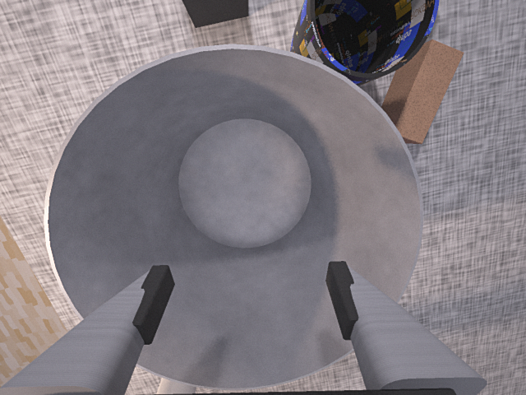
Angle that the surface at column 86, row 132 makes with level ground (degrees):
88
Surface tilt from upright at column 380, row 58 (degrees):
2
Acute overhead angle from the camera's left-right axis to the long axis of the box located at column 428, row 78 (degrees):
73
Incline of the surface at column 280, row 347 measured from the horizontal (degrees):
87
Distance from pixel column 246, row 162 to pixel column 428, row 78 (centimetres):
22.0
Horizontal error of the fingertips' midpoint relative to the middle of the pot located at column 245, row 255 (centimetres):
1.2
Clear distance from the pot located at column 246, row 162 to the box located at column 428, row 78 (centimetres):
8.0
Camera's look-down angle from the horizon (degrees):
74
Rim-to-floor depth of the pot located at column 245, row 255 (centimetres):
17.4
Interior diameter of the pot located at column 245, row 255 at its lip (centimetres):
21.8
